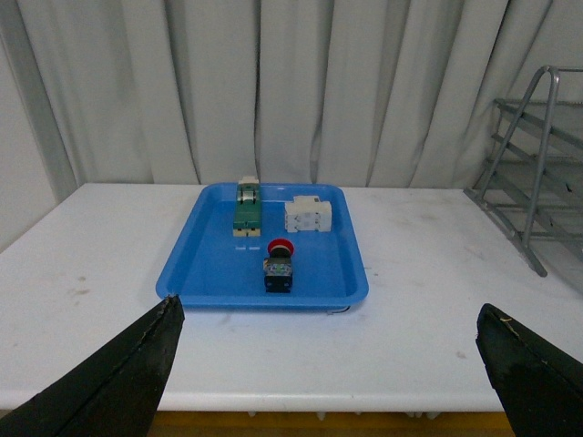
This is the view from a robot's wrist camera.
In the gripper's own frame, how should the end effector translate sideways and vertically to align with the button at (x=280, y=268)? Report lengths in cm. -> Left: 2.3cm, down: 22.3cm
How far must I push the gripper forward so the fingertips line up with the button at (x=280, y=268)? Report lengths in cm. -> Roughly 31.1cm
